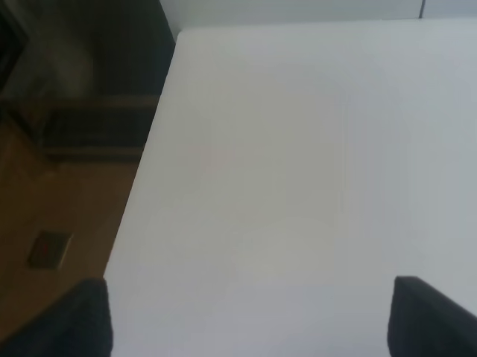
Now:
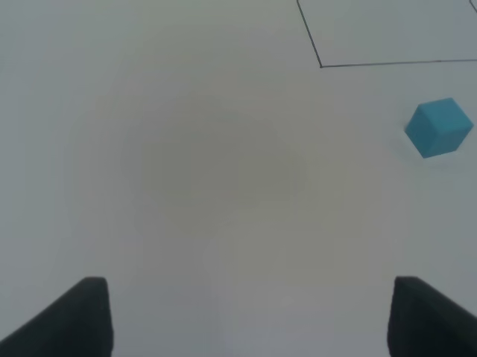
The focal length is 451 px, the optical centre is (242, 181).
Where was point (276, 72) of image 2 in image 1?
[456, 147]
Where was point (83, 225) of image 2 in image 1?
[287, 294]
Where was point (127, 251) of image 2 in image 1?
[322, 321]
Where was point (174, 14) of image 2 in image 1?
[356, 86]
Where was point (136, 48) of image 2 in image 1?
[324, 125]
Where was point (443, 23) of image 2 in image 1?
out of view
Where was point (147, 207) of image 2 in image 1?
[337, 283]
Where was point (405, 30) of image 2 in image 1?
out of view
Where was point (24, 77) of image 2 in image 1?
[236, 156]
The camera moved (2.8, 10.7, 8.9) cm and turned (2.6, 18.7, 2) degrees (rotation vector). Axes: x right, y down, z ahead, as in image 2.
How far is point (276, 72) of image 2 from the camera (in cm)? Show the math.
Same point in image 1: (456, 147)
Lens distortion: small
With the camera's turn undone = (456, 147) rotated by (-2.6, -18.7, -2) degrees = (294, 166)
Shift in y = 166 - 72 = 94 px
Pixels from centre = 166 - 181 = -15 px
Depth = (focal length * move down - pixels from centre * move ahead) / shift = (451 * 10.7 - (-15) * 8.9) / 94 = (4825.7 - (-133.5)) / 94 = 4959.2 / 94 = 52.8 cm
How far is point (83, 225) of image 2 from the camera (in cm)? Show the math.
Same point in image 1: (287, 294)
Lens distortion: small
With the camera's turn undone = (287, 294) rotated by (-2.6, -18.7, -2) degrees = (142, 320)
Shift in y = 320 - 225 = 95 px
Pixels from centre = 320 - 181 = 139 px
Depth = (focal length * move down - pixels from centre * move ahead) / shift = (451 * 10.7 - 139 * 8.9) / 95 = (4825.7 - 1237.1) / 95 = 3588.6 / 95 = 37.8 cm
